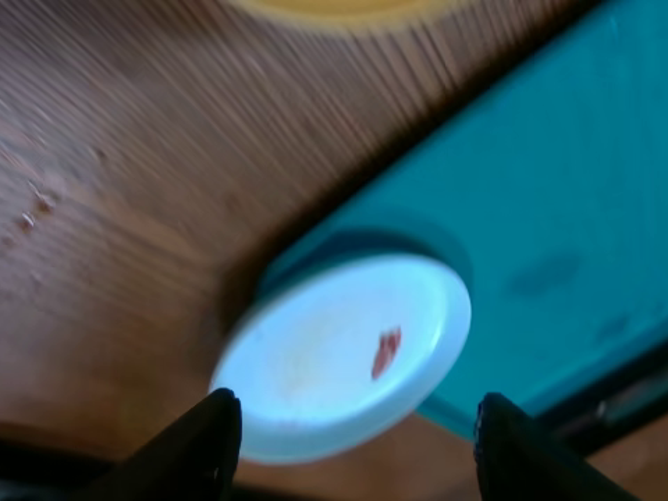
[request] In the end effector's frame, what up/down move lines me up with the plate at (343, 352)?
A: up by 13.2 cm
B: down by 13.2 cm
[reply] B: down by 13.2 cm
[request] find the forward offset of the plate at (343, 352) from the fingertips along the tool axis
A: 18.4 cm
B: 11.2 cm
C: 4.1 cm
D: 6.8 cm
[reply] A: 18.4 cm
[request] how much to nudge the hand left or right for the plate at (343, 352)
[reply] left by 1.1 cm
